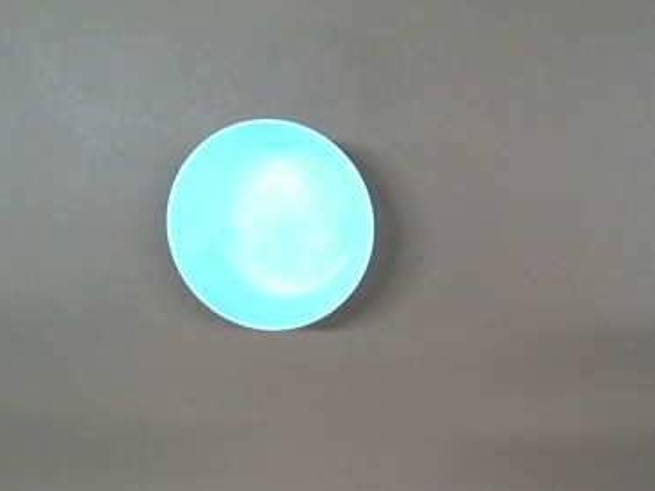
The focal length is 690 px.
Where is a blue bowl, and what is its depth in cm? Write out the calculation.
Pixel: (271, 221)
Edges: (270, 120), (270, 330)
Size in pixels = 330 - 120 = 210 px
Real size ≈ 12.3 cm
Depth = focal length * real size / size in pixels = 690 * 12.3 / 210 = 40.4 cm
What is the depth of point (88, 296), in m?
0.452
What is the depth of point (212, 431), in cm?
46.5
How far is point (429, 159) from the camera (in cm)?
42.5
